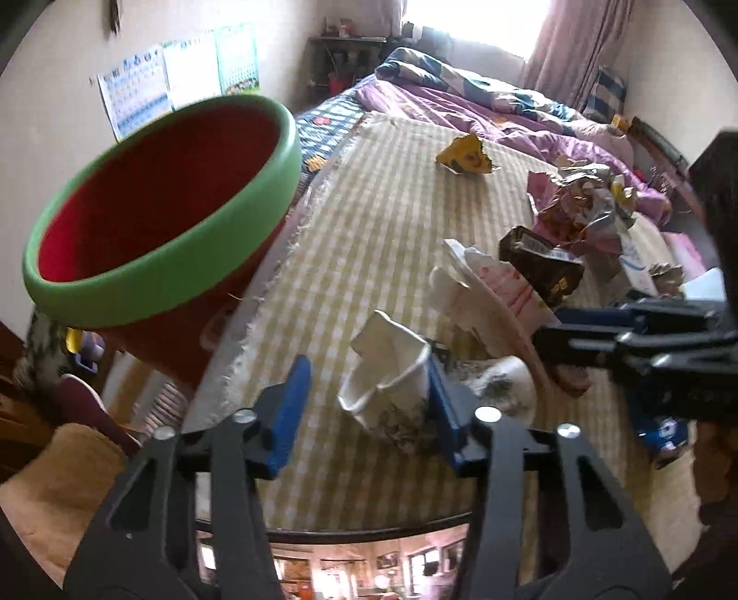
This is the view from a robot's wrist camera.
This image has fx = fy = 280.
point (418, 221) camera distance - 21 cm.
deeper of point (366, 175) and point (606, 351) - Point (366, 175).
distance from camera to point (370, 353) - 12 cm.
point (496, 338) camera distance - 13 cm.
